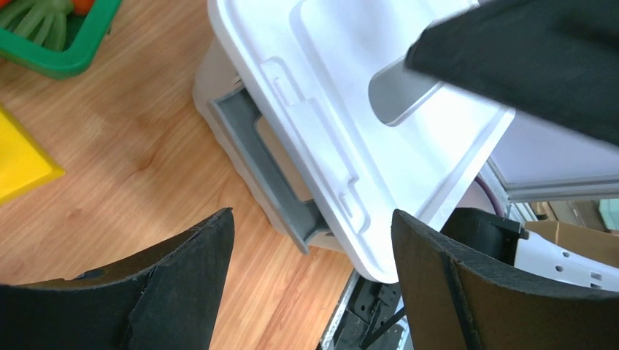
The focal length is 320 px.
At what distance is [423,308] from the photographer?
4.19 inches

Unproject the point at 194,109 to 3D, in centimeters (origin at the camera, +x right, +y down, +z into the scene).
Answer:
(-11.0, -6.3, 28.7)

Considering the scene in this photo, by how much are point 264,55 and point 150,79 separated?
16.3 centimetres

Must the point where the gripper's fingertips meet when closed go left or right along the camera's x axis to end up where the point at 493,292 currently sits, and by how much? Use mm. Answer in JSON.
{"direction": "right", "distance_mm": 39}

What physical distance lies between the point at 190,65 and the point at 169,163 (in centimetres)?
9.5

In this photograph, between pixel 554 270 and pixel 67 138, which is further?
pixel 554 270

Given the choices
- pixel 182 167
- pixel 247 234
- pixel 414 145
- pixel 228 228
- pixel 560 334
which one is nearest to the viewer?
pixel 560 334

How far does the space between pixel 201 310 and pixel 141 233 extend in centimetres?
17.7

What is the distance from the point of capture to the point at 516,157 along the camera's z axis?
603 millimetres

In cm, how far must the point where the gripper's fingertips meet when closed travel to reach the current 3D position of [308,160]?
3.3

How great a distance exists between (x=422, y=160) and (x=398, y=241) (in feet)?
0.353

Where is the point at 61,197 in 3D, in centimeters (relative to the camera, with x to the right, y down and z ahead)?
(-18.1, 1.4, 22.3)

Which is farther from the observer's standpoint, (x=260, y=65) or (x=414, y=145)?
(x=414, y=145)

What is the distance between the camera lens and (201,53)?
0.975ft

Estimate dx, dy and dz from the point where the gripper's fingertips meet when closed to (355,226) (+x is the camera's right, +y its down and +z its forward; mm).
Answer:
(25, 10, 32)

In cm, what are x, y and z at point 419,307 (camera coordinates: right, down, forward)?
(3.6, 4.5, 11.0)

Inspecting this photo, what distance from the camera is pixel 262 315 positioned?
30.5 cm

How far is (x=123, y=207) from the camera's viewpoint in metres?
0.246

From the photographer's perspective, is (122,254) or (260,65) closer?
(260,65)

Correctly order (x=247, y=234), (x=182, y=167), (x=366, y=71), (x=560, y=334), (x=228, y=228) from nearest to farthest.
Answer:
(x=560, y=334) < (x=228, y=228) < (x=366, y=71) < (x=182, y=167) < (x=247, y=234)

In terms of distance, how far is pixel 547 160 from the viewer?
574 millimetres

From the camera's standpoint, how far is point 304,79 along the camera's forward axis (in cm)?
16.8

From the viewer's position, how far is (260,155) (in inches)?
7.98

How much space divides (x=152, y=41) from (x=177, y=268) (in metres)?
0.257

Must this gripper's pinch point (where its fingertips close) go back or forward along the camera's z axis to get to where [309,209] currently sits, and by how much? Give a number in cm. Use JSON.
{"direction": "forward", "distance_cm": 5.9}

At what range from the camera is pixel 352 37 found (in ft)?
0.645

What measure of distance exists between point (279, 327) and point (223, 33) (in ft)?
0.897
